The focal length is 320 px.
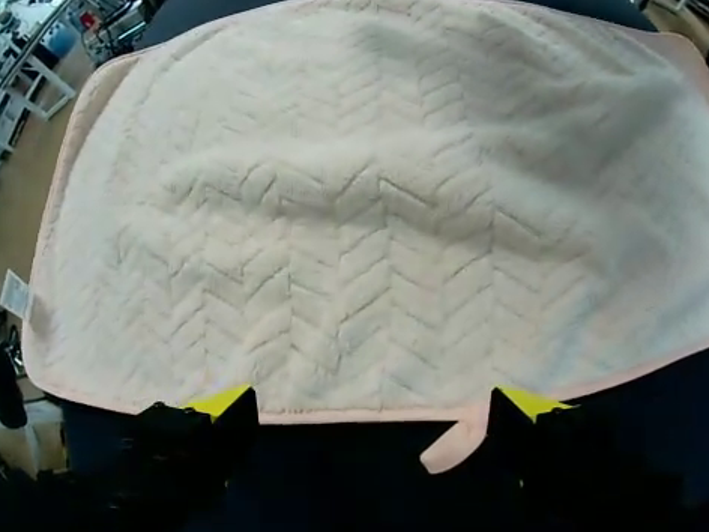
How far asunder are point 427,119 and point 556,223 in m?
0.091

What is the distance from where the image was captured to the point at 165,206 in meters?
0.171

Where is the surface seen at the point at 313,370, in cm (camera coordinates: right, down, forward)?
(-1.9, 4.8, 14.2)

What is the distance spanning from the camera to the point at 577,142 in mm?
151

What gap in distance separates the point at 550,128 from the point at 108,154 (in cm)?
32.6

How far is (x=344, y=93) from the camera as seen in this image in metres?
0.172

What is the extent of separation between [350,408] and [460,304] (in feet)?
0.230

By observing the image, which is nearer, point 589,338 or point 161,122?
point 589,338

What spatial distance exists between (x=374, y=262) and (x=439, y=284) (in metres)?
0.032

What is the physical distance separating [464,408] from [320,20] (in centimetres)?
27.6

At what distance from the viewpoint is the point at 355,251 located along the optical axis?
15.1cm

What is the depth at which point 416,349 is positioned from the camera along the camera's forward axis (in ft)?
0.458

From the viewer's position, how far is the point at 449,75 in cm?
16.8

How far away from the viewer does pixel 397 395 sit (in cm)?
13.6

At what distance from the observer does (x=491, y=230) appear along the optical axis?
0.477 feet

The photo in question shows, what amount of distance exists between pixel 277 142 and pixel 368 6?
145mm

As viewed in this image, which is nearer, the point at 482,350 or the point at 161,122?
the point at 482,350

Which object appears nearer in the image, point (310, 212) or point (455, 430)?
point (455, 430)

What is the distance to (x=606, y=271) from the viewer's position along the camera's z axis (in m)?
0.137

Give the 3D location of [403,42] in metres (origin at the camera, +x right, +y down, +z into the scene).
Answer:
(0.032, -0.153, 0.178)

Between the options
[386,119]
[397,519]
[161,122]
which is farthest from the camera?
[161,122]

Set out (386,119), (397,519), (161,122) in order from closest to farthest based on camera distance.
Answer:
(397,519) < (386,119) < (161,122)

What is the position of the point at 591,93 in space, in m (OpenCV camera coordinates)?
(0.168, -0.125, 0.156)
